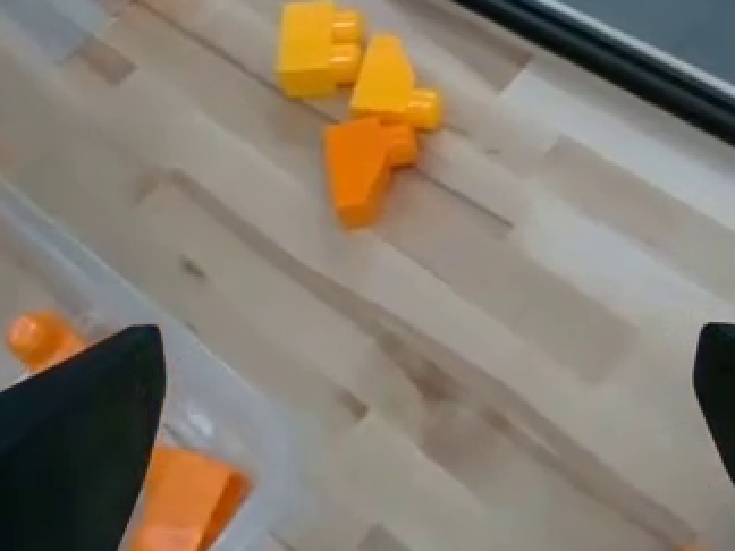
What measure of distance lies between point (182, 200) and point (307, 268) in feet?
0.355

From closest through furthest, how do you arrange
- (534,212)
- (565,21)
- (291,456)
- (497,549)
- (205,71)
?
(497,549) < (291,456) < (534,212) < (565,21) < (205,71)

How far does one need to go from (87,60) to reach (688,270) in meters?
0.472

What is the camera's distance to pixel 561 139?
484mm

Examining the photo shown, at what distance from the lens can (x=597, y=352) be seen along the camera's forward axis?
1.398 ft

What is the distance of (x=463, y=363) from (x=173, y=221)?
0.730ft

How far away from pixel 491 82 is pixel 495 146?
53 mm

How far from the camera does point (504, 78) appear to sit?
51.1 cm

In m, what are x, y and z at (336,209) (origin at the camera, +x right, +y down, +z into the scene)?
(-0.019, -0.041, 0.459)

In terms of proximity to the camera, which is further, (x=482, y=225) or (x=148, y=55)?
(x=148, y=55)

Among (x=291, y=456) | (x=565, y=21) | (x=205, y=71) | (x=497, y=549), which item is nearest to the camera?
(x=497, y=549)

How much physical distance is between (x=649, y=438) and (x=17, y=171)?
0.471 metres

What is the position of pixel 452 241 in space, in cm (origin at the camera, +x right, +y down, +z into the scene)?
(5.4, -2.2, 46.9)

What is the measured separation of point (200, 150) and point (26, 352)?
18.5 centimetres

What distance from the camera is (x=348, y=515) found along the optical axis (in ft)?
1.356

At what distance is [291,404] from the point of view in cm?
44.4

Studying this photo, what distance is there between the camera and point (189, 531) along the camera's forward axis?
1.279ft

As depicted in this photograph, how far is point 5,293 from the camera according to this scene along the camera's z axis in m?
0.507

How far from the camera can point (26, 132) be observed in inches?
22.17

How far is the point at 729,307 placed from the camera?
423 mm

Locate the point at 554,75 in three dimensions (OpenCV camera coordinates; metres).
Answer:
(0.131, -0.139, 0.505)

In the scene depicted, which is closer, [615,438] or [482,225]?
[615,438]

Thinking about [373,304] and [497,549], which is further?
[373,304]
